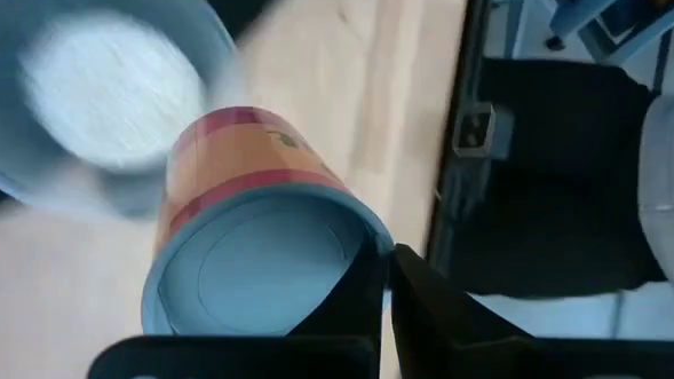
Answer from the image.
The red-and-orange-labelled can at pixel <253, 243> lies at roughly 11.5 cm from the camera.
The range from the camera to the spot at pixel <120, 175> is 25.2 cm.
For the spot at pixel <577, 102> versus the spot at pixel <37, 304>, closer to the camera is the spot at pixel <37, 304>.
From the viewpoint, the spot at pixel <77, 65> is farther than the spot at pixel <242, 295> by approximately 12.1 cm.
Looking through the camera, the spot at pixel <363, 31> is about 33.5 cm away.
